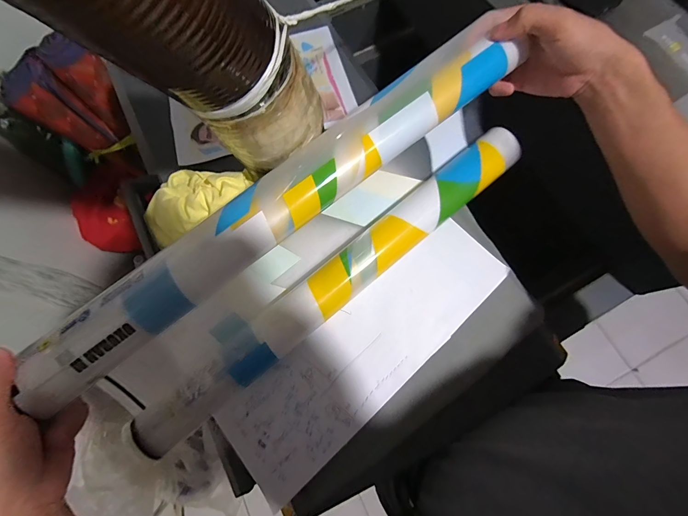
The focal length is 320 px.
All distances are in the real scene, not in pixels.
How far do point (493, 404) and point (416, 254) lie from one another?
0.671 ft

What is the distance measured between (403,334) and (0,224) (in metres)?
1.108

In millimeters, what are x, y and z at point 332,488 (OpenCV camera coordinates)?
(-14, 267, 372)

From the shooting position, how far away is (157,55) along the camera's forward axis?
0.217 m

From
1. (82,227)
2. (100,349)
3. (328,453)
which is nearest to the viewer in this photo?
(100,349)

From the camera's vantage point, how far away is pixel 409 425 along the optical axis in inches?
15.02

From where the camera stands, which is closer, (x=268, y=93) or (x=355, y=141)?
(x=268, y=93)

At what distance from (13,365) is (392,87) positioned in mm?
417

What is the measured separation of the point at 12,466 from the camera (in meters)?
0.239

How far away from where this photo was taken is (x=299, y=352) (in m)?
0.400

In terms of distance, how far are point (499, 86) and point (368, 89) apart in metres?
0.230

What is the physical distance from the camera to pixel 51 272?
0.924 metres

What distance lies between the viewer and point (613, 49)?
0.312 metres

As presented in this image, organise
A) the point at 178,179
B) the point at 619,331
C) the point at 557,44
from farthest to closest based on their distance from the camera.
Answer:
the point at 619,331, the point at 178,179, the point at 557,44

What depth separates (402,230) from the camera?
1.328 feet

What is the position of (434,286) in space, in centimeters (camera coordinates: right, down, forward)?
(12.2, 3.8, 43.3)

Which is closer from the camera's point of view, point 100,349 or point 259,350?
point 100,349

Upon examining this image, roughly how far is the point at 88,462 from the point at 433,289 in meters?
1.065

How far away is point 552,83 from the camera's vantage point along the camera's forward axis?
0.357 metres

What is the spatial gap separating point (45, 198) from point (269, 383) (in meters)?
1.126

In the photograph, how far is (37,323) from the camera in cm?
87.2

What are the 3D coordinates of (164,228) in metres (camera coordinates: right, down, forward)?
(-0.241, -0.039, 0.432)
